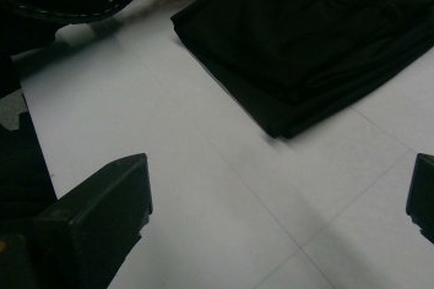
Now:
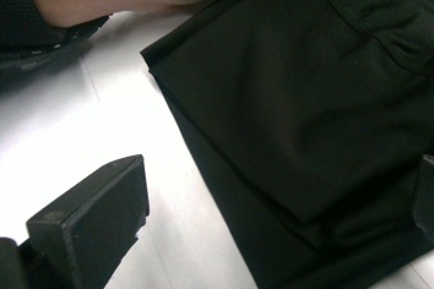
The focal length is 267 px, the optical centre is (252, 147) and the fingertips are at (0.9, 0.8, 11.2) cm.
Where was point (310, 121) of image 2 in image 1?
[287, 42]
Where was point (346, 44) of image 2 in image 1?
[304, 3]
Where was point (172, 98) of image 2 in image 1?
[194, 46]
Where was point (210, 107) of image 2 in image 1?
[223, 45]
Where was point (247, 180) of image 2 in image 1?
[251, 80]
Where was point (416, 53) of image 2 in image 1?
[347, 5]
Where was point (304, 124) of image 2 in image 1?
[283, 43]
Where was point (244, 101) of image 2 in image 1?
[244, 38]
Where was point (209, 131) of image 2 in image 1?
[225, 58]
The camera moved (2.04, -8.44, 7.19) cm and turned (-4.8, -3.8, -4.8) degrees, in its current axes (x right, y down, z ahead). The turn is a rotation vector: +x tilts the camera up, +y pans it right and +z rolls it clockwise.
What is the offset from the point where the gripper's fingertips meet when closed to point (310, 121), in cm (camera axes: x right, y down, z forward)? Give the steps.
Same point in image 1: (287, 42)
Lens distortion: small
Corrected for the turn = (287, 42) rotated by (4.8, 3.8, 4.8) degrees = (317, 18)
Disparity in y = 18 - 121 = -103 px
Pixels from centre = 18 - 147 = -129 px
Depth = (focal length * move down - pixels from centre * move ahead) / disparity = (267 * (-8.44) - (-129) * 7.19) / (-103) = (-2253.48 - (-927.51)) / (-103) = -1325.97 / (-103) = 12.9 cm
Right of the camera = (x - centre x) * depth / focal length = (310 - 252) * 12.9 / 267 = 2.8 cm
Down from the camera = (y - centre y) * depth / focal length = (121 - 147) * 12.9 / 267 = -1.3 cm
Offset = (right, down, depth) - fingertips = (2.8, -1.3, 12.9) - (0.9, 0.8, 11.2) = (1.9, -2.1, 1.7) cm
Would the fingertips close on that exact spot? no
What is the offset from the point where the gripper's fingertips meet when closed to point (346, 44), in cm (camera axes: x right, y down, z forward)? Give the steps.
Same point in image 1: (304, 3)
Lens distortion: small
Corrected for the turn = (304, 3) rotated by (4.8, 3.8, 4.8) degrees = (340, -24)
Disparity in y = -24 - 44 = -68 px
Pixels from centre = -24 - 147 = -171 px
Depth = (focal length * move down - pixels from centre * move ahead) / disparity = (267 * (-8.44) - (-171) * 7.19) / (-68) = (-2253.48 - (-1229.49)) / (-68) = -1023.99 / (-68) = 15.1 cm
Right of the camera = (x - centre x) * depth / focal length = (346 - 252) * 15.1 / 267 = 5.3 cm
Down from the camera = (y - centre y) * depth / focal length = (44 - 147) * 15.1 / 267 = -5.8 cm
Offset = (right, down, depth) - fingertips = (5.3, -5.8, 15.1) - (0.9, 0.8, 11.2) = (4.4, -6.6, 3.9) cm
Would the fingertips close on that exact spot? no
